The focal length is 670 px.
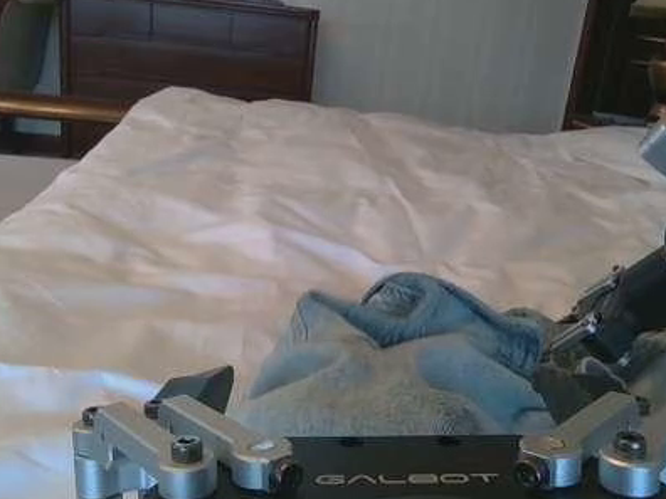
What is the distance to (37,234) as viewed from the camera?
0.615 metres

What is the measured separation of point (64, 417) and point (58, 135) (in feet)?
10.126

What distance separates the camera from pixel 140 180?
0.829m

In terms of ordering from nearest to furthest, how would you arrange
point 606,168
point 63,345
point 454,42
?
point 63,345
point 606,168
point 454,42

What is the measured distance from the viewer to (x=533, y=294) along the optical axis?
66.4 centimetres

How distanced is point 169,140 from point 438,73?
285.1 centimetres

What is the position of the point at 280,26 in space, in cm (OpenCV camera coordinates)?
(-24.4, -103.2, 303.2)

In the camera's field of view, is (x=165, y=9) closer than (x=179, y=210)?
No

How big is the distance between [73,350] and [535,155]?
1302mm

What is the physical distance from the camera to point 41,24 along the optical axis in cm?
294.7

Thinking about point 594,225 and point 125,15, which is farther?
point 125,15

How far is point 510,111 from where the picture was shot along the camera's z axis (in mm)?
3819

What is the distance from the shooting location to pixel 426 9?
355.5 centimetres

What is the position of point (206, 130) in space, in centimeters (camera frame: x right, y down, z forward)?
(-23.8, -22.5, 124.7)

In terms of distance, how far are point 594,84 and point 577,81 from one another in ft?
0.307

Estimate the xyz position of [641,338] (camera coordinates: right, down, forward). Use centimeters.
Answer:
(23.4, 6.8, 49.8)

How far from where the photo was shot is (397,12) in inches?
139.41

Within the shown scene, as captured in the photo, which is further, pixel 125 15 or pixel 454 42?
pixel 454 42

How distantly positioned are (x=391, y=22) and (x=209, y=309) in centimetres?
331.0

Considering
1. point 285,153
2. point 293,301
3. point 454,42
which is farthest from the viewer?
point 454,42

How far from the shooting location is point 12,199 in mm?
1295

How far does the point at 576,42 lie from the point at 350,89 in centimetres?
133.5

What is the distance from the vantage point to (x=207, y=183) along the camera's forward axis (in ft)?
2.845
